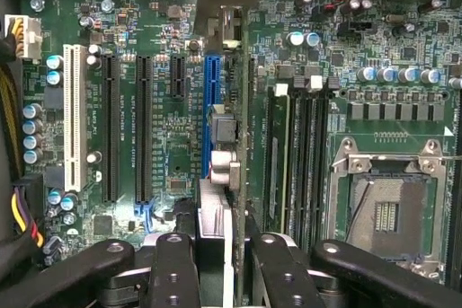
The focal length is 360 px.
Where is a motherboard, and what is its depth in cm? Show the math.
Pixel: (350, 104)
Endpoints: (24, 110), (457, 130)
Span in pixels = √((457 − 24)² + (130 − 110)²) = 433 px
Physical span ≈ 27.2 cm
Distance from the camera = focal length × physical span ÷ span in pixels = 360 × 27.2 ÷ 433 = 22.6 cm
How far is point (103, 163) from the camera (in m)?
0.216
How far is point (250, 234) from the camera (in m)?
0.119
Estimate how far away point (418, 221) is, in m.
0.227
